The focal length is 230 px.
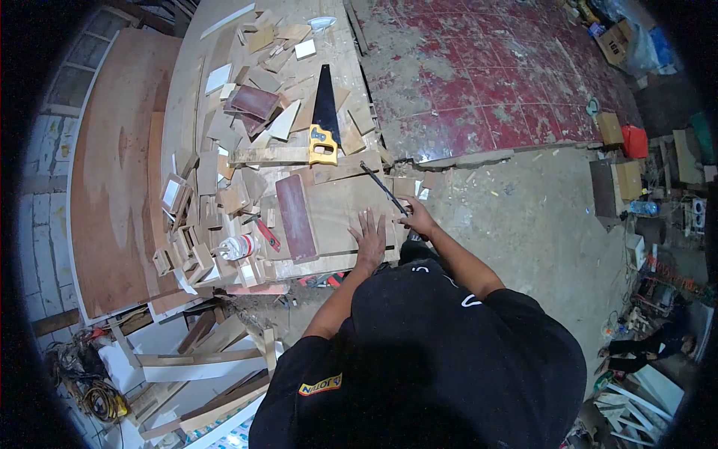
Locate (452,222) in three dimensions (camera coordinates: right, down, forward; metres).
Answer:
(0.513, -0.060, 1.391)

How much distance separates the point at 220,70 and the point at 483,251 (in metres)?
1.859

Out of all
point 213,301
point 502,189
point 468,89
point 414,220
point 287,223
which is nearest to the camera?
point 414,220

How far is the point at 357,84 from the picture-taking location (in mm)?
692

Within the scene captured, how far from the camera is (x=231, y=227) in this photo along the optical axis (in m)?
0.775

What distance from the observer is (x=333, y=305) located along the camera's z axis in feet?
1.554

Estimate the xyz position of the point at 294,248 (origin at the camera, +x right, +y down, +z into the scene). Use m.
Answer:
(-0.253, 0.051, 0.727)

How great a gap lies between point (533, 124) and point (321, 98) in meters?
1.345

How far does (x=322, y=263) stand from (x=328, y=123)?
1.565 ft

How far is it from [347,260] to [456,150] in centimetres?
94.1

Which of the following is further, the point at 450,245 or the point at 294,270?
the point at 294,270

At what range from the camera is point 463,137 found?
1215 mm

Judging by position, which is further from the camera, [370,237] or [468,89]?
[468,89]

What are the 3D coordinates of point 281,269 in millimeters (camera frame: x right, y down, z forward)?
(-330, 134, 790)

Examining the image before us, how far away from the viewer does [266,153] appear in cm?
71.3

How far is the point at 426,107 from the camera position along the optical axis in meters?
1.213

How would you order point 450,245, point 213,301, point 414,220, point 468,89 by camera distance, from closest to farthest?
point 450,245
point 414,220
point 468,89
point 213,301

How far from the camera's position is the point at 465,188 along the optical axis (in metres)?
1.358

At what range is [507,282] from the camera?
54.54 inches

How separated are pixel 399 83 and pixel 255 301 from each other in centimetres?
192.1

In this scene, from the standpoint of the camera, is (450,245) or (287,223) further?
(287,223)

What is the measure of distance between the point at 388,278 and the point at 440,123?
44.58 inches

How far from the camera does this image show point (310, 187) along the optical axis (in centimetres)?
73.6
